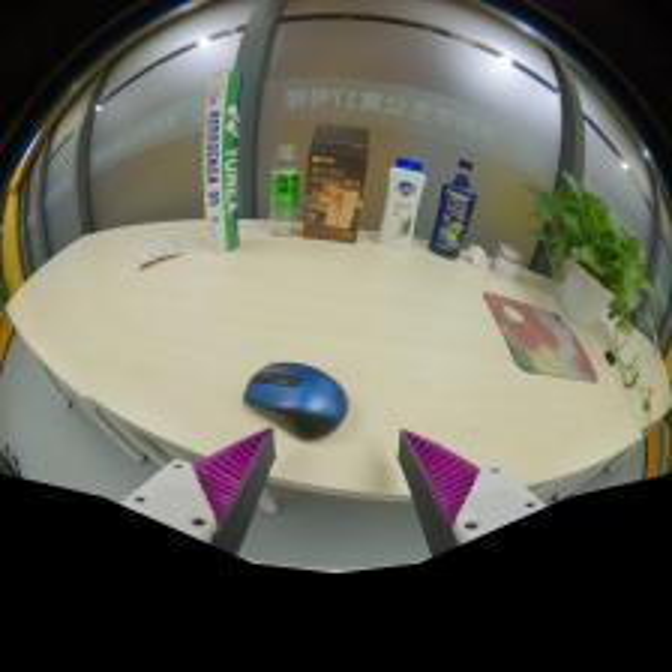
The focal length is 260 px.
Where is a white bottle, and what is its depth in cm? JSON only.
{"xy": [403, 187], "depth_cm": 45.6}
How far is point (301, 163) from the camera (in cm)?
61.4
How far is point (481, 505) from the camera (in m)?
0.07
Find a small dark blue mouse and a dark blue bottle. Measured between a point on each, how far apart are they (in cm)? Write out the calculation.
Small dark blue mouse: at (301, 400), depth ≈ 20.2 cm
Dark blue bottle: at (457, 202), depth ≈ 46.0 cm
Difference across the image ≈ 43.6 cm
Depth difference = 46.0 - 20.2 = 25.8 cm
Straight-line distance = √(difference across the image² + depth difference²) = √(43.6² + 25.8²) = 50.7 cm
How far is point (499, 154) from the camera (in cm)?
49.0
